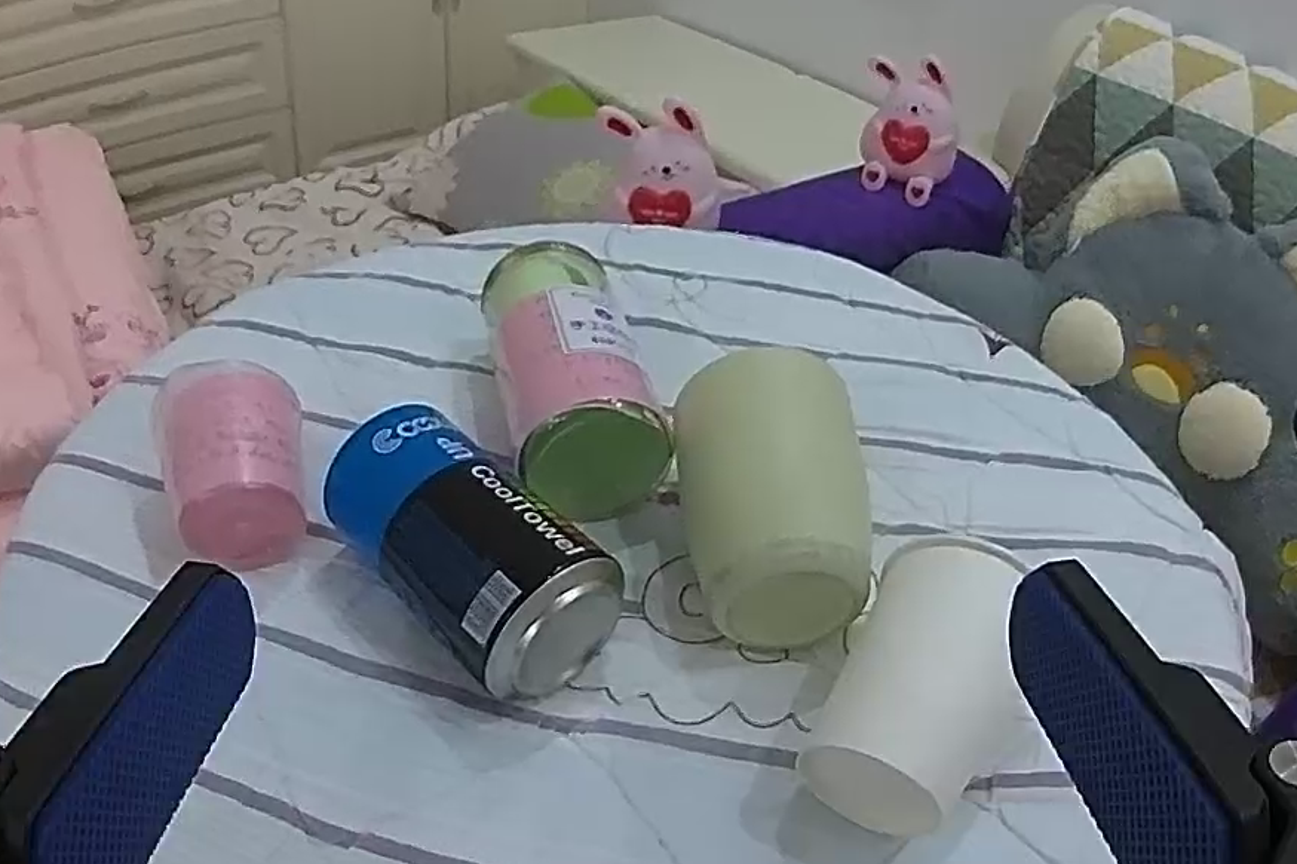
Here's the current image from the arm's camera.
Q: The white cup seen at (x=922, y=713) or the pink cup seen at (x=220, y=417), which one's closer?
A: the white cup
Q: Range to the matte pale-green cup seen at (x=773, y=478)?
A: 33.1 centimetres
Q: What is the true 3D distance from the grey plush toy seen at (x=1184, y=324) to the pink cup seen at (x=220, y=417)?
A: 84.6 centimetres
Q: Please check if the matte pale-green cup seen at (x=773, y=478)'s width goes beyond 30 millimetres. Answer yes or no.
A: yes
